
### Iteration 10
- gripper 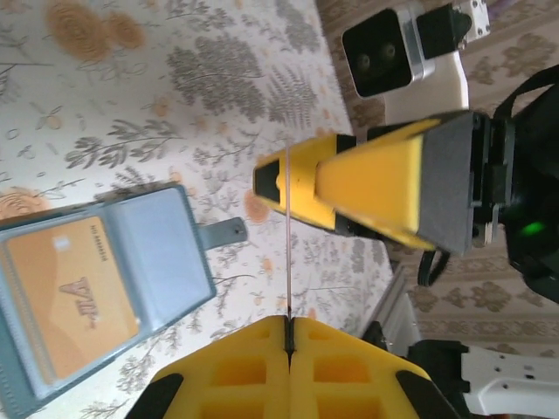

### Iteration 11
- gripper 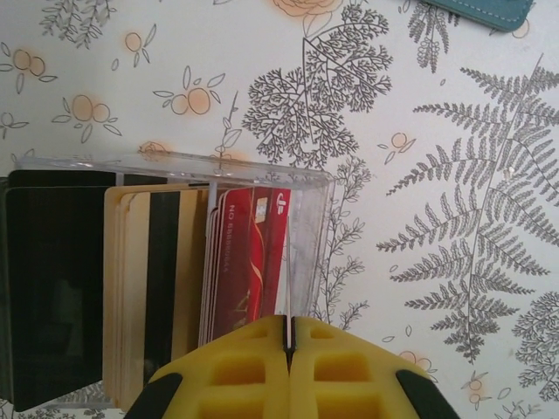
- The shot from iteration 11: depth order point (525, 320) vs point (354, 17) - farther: Point (525, 320)
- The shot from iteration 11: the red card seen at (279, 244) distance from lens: 172 millimetres
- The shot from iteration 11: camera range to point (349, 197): 177 millimetres
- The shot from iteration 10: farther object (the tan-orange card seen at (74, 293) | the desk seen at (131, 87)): The desk
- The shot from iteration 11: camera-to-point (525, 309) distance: 185 millimetres
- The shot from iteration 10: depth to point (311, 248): 460 millimetres
